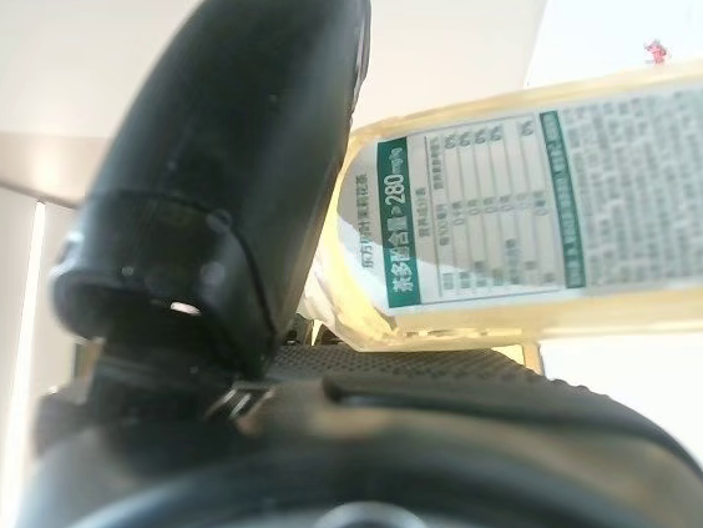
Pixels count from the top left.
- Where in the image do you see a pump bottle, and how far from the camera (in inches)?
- Not in this picture
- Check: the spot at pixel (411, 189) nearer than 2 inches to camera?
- No
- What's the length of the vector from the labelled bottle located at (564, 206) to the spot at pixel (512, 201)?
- 0.4 inches
